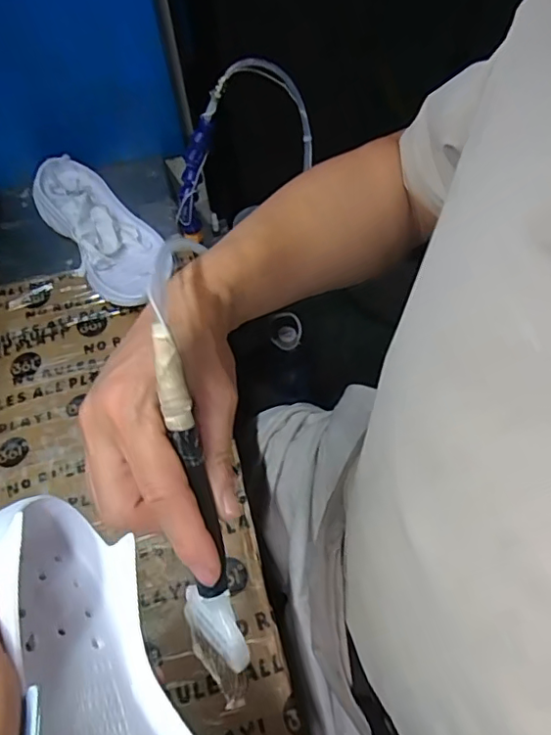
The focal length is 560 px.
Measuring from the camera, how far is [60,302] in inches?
26.17

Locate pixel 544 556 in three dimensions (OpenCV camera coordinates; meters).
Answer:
(0.081, 0.057, 0.172)

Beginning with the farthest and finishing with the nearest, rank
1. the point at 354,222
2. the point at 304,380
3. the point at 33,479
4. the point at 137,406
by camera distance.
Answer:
the point at 304,380 > the point at 33,479 > the point at 354,222 > the point at 137,406

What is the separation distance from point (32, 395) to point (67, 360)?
52 millimetres

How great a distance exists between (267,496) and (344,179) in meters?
0.363

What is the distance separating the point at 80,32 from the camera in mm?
883

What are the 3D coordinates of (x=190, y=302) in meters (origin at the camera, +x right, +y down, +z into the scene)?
(-0.046, -0.035, 0.302)

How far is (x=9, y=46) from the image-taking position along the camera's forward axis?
83.8 centimetres

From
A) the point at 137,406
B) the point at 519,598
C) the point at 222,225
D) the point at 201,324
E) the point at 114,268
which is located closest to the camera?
the point at 519,598

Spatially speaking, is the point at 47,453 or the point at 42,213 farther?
the point at 42,213

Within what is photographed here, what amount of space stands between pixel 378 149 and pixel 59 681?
0.373 metres

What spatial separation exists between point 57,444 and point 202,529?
1.173 feet

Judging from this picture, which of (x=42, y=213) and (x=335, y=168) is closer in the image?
(x=335, y=168)

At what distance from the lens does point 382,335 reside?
1479mm

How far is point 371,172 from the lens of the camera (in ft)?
1.251

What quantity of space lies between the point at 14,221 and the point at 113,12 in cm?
40.2

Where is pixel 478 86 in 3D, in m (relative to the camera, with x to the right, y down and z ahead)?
(0.099, -0.137, 0.273)

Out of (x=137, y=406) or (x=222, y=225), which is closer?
(x=137, y=406)

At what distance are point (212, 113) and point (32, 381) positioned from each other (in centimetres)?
35.6

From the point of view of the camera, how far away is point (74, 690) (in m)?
0.254

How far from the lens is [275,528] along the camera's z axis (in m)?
0.602

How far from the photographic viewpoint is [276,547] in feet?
1.966

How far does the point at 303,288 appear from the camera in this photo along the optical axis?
0.382m
